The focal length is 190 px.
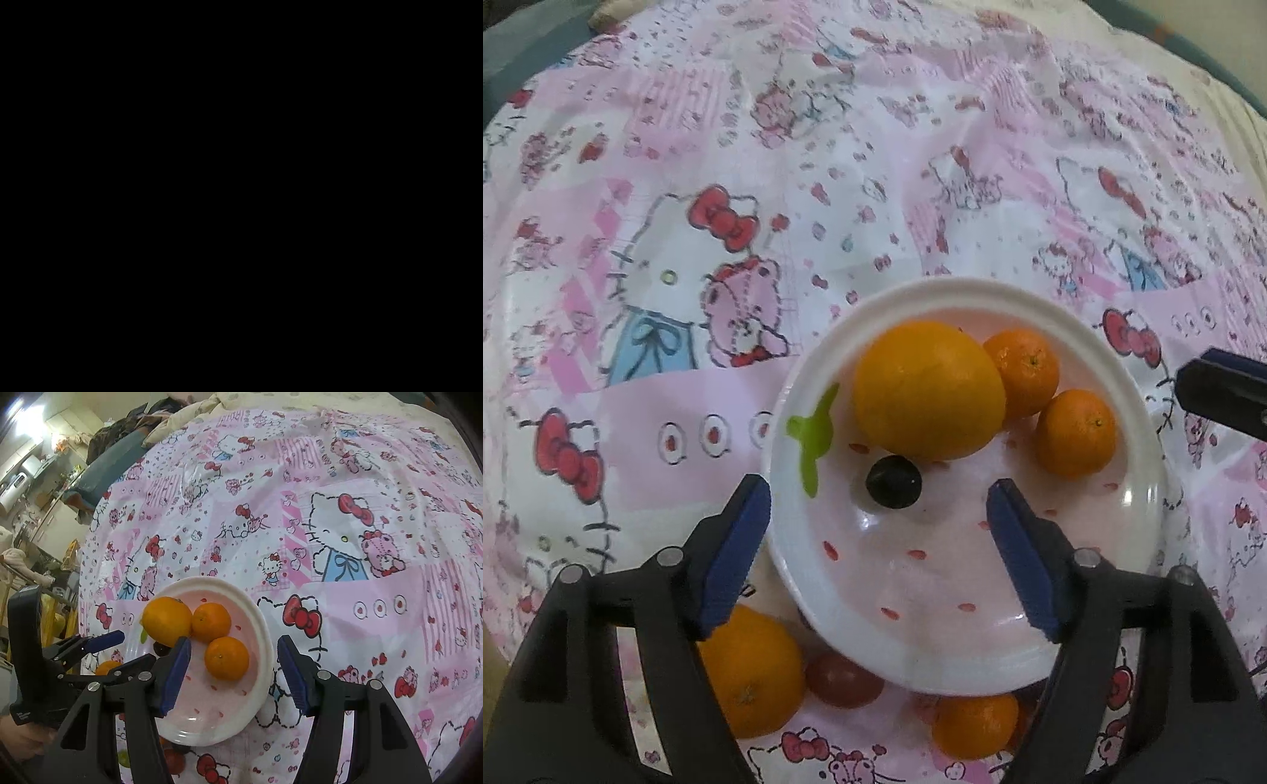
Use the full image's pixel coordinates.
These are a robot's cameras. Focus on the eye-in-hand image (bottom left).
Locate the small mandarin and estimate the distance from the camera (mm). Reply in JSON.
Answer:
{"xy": [226, 658], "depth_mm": 164}

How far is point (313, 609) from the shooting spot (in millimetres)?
166

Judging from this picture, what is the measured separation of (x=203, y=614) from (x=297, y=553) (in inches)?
4.87

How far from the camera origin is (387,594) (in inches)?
5.34

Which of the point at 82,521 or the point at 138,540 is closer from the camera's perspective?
the point at 138,540

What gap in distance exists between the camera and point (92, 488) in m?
0.329

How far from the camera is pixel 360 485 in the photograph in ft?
0.607

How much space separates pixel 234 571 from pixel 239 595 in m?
0.044

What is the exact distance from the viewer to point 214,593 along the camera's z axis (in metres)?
0.216

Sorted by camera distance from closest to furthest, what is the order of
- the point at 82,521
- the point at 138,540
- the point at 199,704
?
the point at 199,704
the point at 138,540
the point at 82,521

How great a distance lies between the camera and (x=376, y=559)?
6.01 inches

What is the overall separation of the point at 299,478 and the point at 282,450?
0.310ft

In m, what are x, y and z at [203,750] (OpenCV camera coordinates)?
(-0.034, 0.180, 0.153)

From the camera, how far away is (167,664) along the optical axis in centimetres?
8.5

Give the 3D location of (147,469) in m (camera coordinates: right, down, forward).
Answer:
(-0.238, -0.340, 0.388)

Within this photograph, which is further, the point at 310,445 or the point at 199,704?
the point at 310,445

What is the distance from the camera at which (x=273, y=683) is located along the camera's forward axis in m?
0.156

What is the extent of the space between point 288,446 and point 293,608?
0.312 metres
